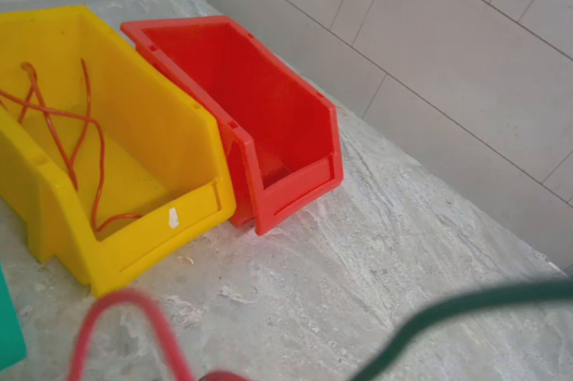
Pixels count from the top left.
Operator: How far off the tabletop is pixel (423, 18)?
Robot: 11.5 centimetres
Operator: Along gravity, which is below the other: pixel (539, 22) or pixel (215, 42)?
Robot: Pixel (215, 42)
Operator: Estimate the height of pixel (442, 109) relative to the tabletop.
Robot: 4.4 centimetres
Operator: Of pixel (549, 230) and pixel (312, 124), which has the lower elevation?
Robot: Pixel (549, 230)
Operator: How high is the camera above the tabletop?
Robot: 25.0 centimetres
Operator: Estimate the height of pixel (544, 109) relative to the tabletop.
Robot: 10.9 centimetres
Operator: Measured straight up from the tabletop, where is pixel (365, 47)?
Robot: 5.1 centimetres
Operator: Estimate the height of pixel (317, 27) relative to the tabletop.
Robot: 3.6 centimetres
